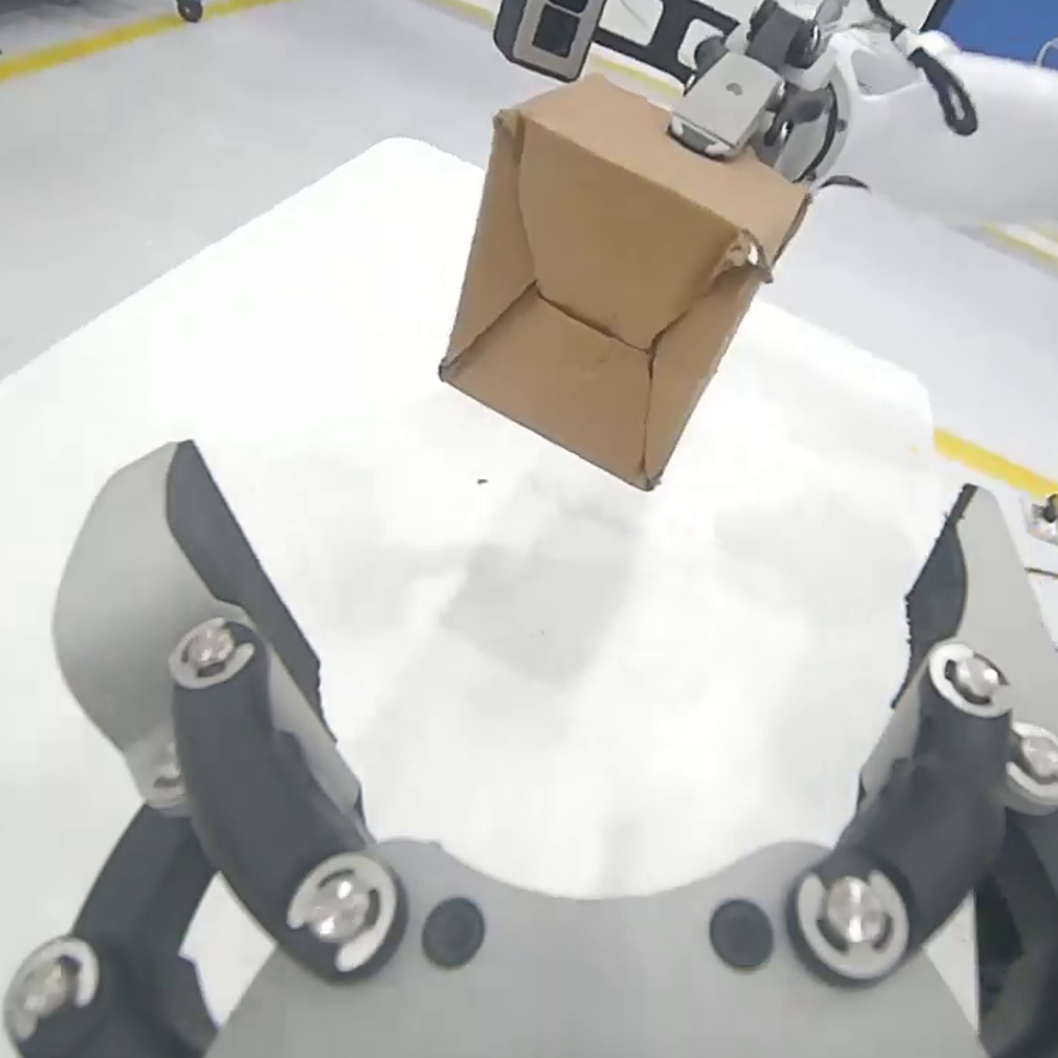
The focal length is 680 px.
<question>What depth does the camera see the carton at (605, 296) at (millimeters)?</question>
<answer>184 mm.</answer>
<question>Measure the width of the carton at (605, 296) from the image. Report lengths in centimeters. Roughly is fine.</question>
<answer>7 cm.</answer>
